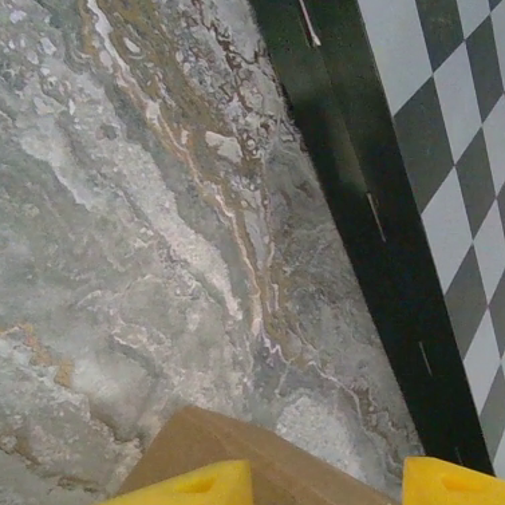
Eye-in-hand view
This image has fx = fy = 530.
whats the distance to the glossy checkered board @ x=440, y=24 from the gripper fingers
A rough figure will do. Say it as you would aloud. Nineteen centimetres
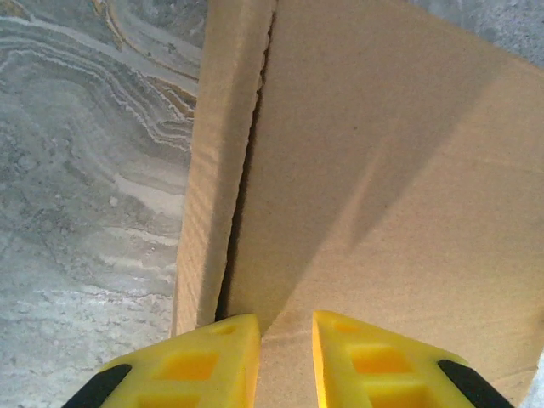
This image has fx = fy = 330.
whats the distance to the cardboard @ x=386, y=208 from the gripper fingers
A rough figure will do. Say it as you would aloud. Five centimetres
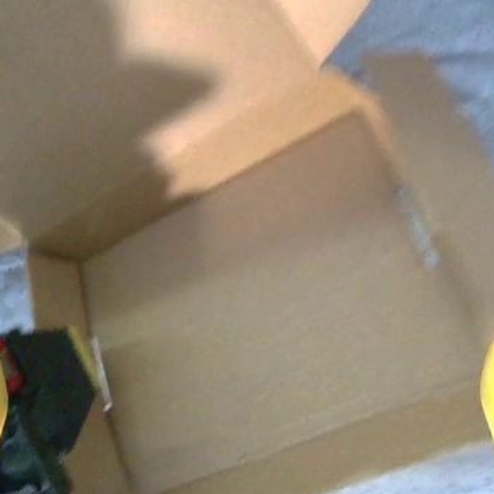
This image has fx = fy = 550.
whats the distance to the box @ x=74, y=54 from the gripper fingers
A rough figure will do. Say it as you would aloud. Eighteen centimetres
